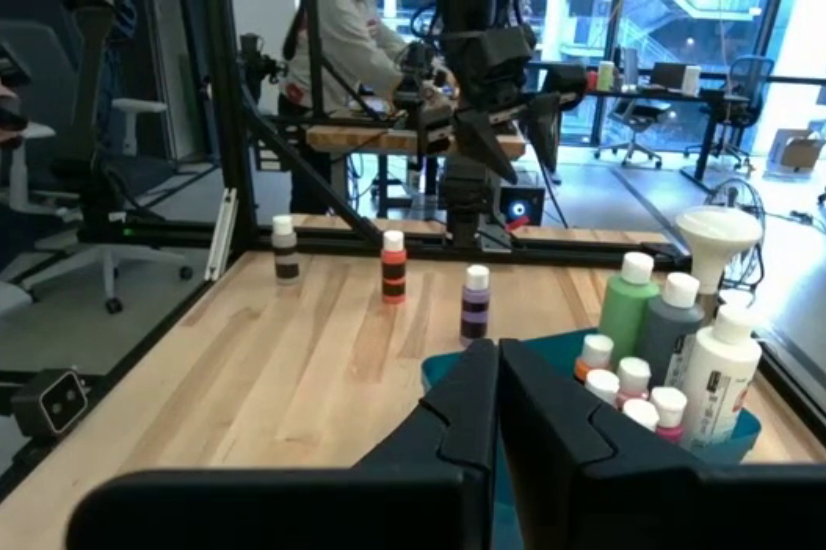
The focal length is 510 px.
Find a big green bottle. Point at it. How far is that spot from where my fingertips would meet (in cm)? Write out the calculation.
Where the fingertips would meet: pixel (507, 367), depth ~ 10.9 cm
Big green bottle: pixel (633, 289), depth ~ 48.1 cm
Forward = object depth - fingertip depth = 48.1 - 10.9 = 37.2 cm
Right of the fingertips ~ 15.6 cm
Down from the fingertips ~ -1.0 cm
Total distance = sqrt(forward**2 + right**2 + down**2) = sqrt(37.2**2 + 15.6**2 + (-1.0)**2) = 40.4 cm
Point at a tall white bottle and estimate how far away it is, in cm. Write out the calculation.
Location: (728, 350)
Opposite edges: (699, 448), (739, 307)
Size in the image = sqrt((739 - 699)**2 + (448 - 307)**2) = 147 px
True size ~ 11.7 cm
Distance = focal length * true size / size in the image = 510 * 11.7 / 147 = 40.6 cm
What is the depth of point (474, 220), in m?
0.84
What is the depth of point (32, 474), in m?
0.42
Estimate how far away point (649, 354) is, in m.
0.46
